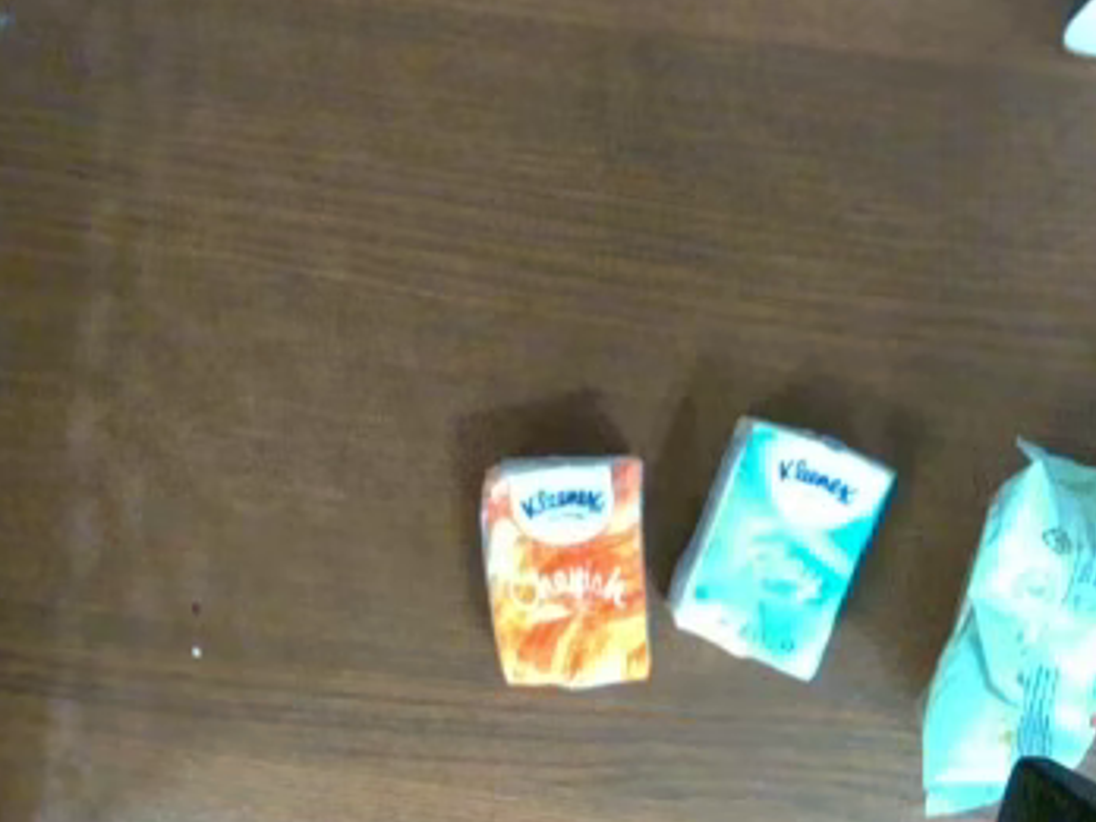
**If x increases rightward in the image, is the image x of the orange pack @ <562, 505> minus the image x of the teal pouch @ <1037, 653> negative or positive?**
Negative.

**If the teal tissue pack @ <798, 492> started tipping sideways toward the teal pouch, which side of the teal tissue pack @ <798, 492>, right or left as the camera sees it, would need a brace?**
Right.

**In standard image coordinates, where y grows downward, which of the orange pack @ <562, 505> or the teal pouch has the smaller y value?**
The orange pack.

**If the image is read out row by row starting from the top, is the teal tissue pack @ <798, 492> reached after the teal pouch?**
No.

